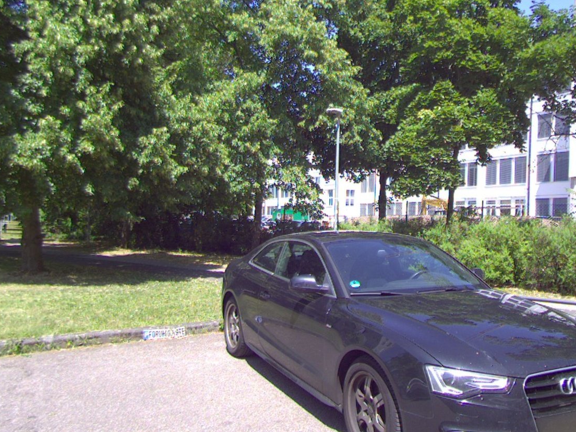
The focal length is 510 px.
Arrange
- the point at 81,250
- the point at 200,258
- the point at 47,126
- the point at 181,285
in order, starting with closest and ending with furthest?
1. the point at 47,126
2. the point at 181,285
3. the point at 200,258
4. the point at 81,250

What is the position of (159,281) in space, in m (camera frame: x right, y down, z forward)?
(-2.75, 1.36, 11.26)

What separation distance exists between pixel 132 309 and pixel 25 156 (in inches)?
162

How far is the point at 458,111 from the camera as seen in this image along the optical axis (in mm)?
13851

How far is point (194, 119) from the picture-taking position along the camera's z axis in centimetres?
1191

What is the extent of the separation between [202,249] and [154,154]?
423 inches

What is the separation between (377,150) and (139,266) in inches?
336

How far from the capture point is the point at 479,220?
1307 cm

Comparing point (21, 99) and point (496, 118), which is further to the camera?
point (496, 118)

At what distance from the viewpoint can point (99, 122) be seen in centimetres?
993

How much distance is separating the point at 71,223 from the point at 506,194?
4197 centimetres

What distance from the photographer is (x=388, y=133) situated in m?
15.0

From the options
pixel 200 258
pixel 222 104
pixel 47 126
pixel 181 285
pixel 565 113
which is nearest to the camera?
pixel 47 126

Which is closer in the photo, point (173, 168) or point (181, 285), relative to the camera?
point (181, 285)

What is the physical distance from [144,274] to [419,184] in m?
7.60

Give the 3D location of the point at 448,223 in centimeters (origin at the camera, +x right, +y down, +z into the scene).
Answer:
(450, 20, 1408)

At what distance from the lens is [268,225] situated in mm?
20711

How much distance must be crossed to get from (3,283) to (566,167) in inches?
1747

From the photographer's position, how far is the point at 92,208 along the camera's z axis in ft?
98.4

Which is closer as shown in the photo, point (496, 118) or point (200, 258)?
point (496, 118)

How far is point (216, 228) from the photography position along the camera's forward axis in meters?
22.2

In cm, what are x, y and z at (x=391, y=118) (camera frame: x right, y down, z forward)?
(366, -331, 1802)

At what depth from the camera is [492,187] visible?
54.7 meters
